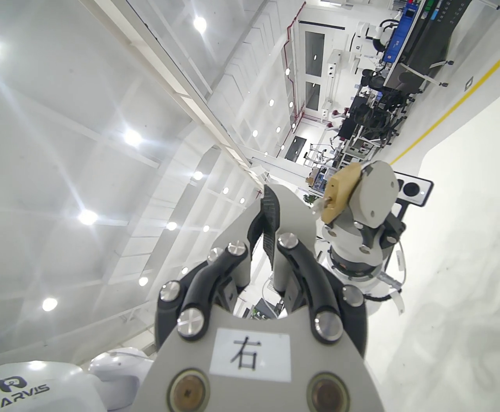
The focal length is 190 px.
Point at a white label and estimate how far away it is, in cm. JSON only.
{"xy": [242, 354], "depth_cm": 5.1}
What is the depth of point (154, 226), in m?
3.671
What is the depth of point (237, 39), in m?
3.787
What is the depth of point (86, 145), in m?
2.476
